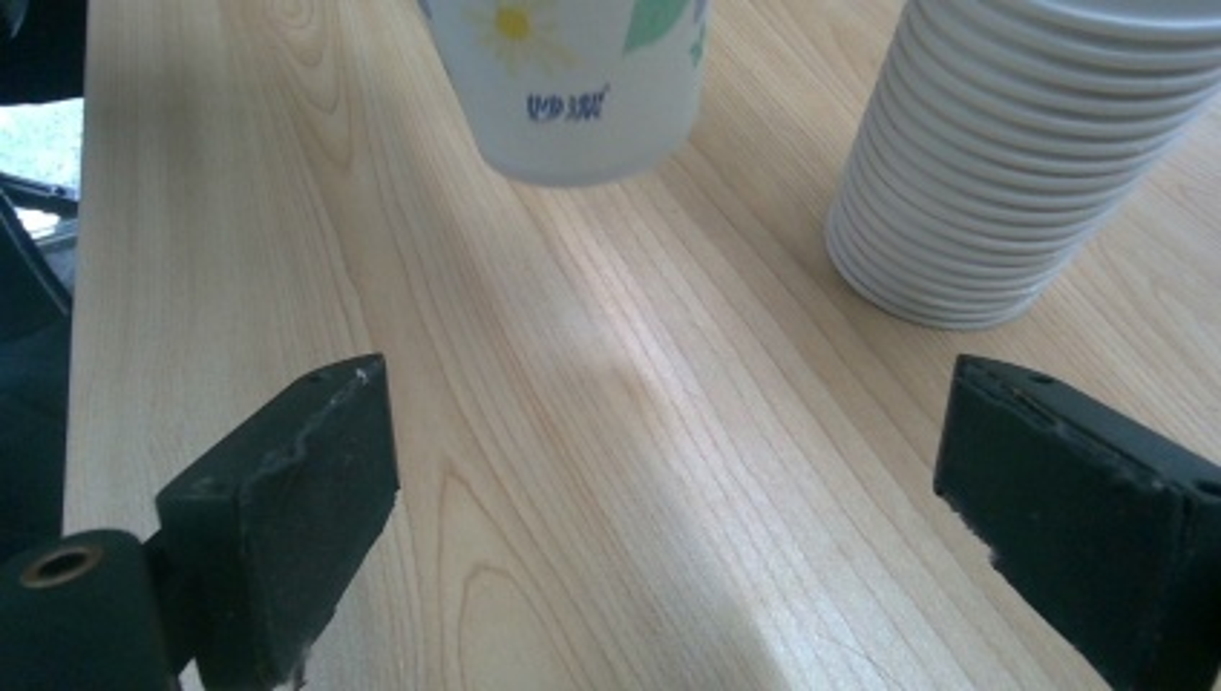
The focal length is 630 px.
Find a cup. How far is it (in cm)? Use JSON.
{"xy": [574, 70], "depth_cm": 11.1}
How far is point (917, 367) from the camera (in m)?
0.191
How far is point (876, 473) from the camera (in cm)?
17.2
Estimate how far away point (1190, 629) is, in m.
0.061
